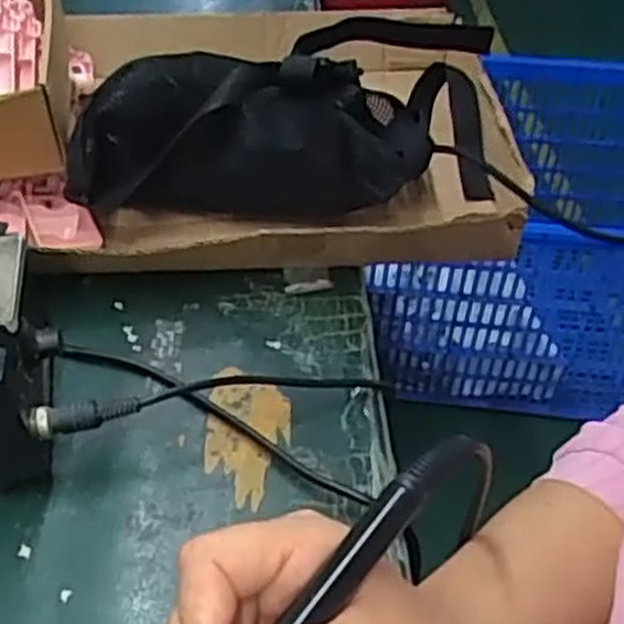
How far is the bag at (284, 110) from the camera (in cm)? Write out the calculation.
Endpoints: (76, 118), (481, 118)
Actual size: about 31.1 cm
Size in the image = 481 - 76 = 405 px
Focal length: about 860 px
Depth = focal length * actual size / size in the image = 860 * 31.1 / 405 = 66.0 cm
